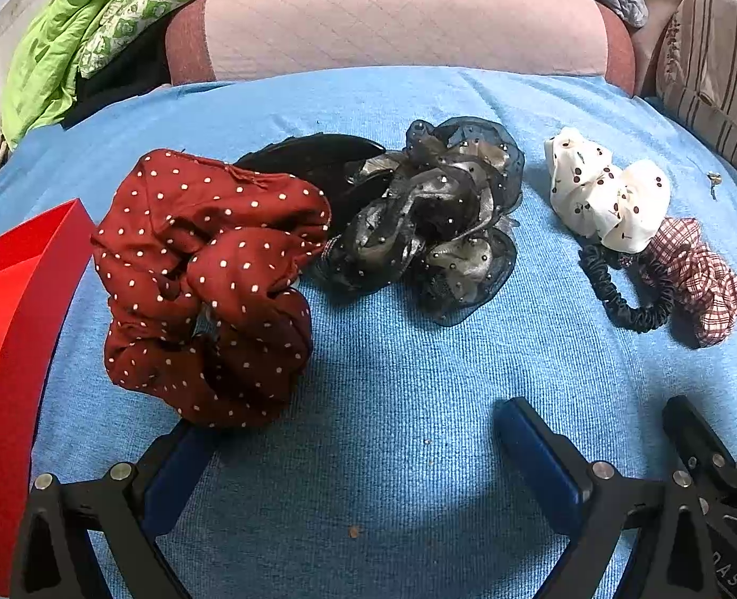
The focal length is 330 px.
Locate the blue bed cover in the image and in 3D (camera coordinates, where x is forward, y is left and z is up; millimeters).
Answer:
(397, 376), at (113, -10, -27)

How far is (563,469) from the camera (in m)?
0.064

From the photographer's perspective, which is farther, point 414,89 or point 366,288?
point 414,89

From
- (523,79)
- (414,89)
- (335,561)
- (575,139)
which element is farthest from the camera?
(523,79)

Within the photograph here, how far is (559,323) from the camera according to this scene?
0.121m

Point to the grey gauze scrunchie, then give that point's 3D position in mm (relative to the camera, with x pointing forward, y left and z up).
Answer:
(435, 227), at (98, -20, 22)

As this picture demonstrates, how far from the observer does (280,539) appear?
0.263 feet

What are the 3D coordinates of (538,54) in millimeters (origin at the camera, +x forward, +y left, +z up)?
(338, -258, 370)

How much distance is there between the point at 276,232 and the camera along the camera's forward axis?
0.091 m

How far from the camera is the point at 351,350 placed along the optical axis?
12.0cm

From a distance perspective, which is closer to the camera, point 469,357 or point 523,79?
point 469,357

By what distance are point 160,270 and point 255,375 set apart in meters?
0.043

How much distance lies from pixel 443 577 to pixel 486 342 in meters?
0.086

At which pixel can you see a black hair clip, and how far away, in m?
(313,158), 0.104 m

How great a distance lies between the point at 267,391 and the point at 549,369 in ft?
0.335

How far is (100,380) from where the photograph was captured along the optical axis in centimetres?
10.9

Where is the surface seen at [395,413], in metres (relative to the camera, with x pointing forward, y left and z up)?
(0.105, -0.009, -0.039)

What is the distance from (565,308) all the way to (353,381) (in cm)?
9.7

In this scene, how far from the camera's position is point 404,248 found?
0.310 ft

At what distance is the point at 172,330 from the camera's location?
0.271ft

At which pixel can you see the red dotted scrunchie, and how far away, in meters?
(206, 285), 0.082 meters
